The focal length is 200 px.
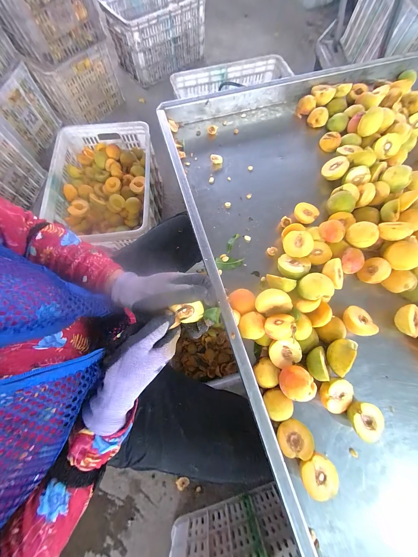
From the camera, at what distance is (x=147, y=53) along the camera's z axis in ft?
3.691

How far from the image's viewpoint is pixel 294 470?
0.360 meters

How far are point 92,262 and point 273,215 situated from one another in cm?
43.1

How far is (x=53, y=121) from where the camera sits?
1108mm

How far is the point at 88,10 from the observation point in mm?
842

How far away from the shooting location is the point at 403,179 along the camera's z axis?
461 mm

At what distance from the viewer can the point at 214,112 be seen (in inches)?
23.50

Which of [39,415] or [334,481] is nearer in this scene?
[39,415]

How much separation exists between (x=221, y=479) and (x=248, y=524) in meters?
0.384

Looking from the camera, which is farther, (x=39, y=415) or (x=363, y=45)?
(x=363, y=45)

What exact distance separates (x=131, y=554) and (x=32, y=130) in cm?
176.8

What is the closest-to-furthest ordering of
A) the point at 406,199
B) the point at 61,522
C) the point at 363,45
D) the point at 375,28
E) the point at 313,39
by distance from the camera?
1. the point at 61,522
2. the point at 406,199
3. the point at 375,28
4. the point at 363,45
5. the point at 313,39

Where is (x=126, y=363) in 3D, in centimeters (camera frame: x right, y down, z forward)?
(-9.8, 10.1, 23.5)

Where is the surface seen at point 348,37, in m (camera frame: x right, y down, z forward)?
(0.723, -1.254, 1.025)

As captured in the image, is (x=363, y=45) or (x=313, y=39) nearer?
(x=363, y=45)

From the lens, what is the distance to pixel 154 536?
580 mm

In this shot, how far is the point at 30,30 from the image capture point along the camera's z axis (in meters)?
0.782

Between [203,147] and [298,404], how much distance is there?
0.679 meters

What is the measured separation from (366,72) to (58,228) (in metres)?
0.996

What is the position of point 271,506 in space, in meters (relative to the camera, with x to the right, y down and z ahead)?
(0.186, 0.681, 0.590)

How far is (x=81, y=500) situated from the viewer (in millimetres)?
220

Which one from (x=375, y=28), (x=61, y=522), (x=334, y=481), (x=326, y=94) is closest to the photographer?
(x=61, y=522)

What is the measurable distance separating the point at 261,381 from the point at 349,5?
2.770 m
